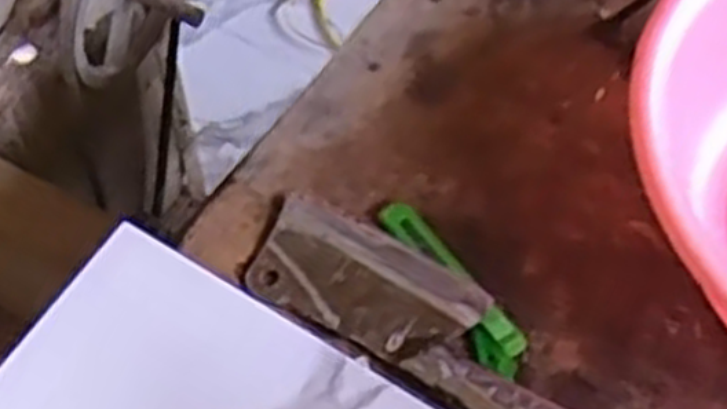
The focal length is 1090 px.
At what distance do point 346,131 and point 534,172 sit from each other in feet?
0.455

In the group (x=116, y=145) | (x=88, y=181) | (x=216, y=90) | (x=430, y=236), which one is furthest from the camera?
(x=216, y=90)

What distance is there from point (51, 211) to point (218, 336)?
33.3 cm

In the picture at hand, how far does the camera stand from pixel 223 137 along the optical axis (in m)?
1.833

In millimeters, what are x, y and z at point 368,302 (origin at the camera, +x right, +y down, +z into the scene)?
(2, 64, 722)

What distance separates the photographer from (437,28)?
0.874m

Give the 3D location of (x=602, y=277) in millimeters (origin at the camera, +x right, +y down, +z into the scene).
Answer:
(159, 50, 765)

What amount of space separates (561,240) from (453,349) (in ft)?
0.414

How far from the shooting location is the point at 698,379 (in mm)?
727

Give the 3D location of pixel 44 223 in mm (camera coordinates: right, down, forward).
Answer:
(-284, 17, 951)

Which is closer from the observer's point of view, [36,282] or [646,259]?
[646,259]

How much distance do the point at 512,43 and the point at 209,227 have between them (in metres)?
0.288

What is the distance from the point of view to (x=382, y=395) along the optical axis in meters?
0.682

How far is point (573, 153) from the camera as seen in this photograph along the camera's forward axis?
0.815 m

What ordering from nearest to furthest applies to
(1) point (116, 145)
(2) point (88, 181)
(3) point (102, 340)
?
(3) point (102, 340) → (2) point (88, 181) → (1) point (116, 145)

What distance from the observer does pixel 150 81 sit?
129.5cm

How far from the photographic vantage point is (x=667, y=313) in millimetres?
753

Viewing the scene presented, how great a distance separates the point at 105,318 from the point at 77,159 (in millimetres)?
539

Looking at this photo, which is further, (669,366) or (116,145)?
(116,145)

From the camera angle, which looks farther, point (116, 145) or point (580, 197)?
point (116, 145)

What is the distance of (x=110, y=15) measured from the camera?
1047mm

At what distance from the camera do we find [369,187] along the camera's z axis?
2.566 feet

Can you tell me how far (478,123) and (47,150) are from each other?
52.7 centimetres
